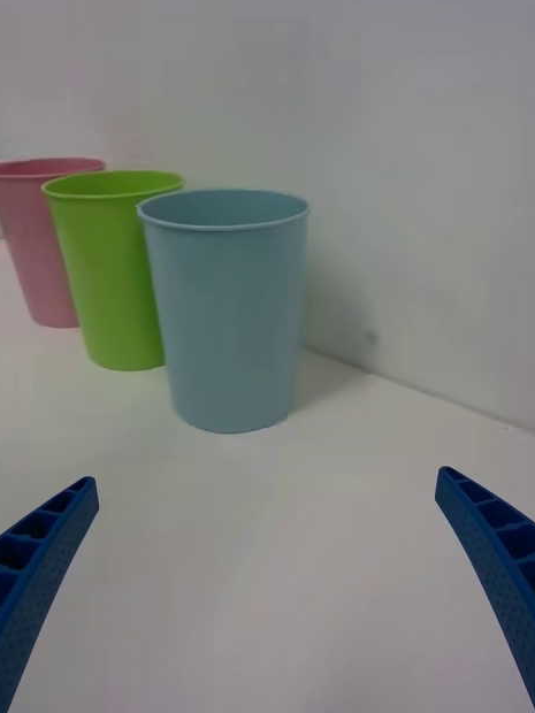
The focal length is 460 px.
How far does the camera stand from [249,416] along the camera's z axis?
0.476 meters

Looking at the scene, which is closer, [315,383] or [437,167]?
[437,167]

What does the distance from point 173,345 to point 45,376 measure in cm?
22.7

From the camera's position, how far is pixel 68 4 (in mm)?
631

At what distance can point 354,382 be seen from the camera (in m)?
0.565

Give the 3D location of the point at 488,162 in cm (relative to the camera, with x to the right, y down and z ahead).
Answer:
(20.1, -17.7, 40.9)

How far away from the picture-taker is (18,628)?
8.9 cm

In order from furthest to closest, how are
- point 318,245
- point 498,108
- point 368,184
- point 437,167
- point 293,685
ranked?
point 318,245, point 368,184, point 437,167, point 498,108, point 293,685

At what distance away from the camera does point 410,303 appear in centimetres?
51.3

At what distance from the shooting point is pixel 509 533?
10.8 cm

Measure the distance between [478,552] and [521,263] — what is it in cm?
39.1

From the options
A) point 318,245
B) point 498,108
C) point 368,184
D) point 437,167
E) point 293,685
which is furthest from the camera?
point 318,245

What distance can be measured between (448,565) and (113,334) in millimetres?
433

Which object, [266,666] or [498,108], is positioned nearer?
[266,666]

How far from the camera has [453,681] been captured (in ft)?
0.918

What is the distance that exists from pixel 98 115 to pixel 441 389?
63.9cm

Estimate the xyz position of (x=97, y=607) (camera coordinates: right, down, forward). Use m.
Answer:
(-0.122, 0.179, 0.318)

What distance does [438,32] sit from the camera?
15.36 inches

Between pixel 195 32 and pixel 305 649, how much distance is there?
633 mm

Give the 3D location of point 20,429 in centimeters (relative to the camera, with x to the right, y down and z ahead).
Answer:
(-26.8, 7.9, 48.4)

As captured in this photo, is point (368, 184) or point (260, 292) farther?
point (368, 184)

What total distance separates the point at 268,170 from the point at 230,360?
259mm

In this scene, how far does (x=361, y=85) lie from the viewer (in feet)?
1.462
